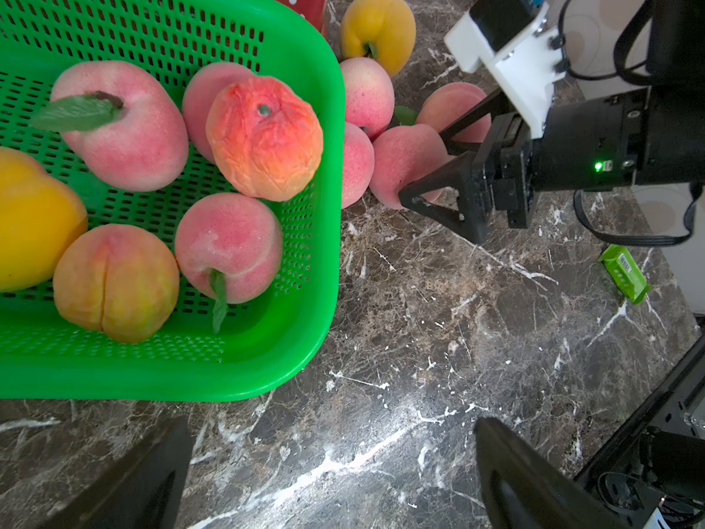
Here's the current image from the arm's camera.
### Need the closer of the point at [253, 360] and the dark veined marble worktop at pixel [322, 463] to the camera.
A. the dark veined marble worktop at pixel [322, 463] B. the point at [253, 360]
B. the point at [253, 360]

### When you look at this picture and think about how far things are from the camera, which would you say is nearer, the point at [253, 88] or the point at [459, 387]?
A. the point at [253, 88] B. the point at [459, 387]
A. the point at [253, 88]

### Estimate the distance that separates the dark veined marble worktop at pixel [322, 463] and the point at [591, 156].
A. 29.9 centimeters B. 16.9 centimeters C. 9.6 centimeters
A. 29.9 centimeters

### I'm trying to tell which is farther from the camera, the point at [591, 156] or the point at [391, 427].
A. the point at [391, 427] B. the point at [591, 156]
A. the point at [391, 427]

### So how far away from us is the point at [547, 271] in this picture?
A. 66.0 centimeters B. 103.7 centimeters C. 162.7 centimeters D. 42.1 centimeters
D. 42.1 centimeters

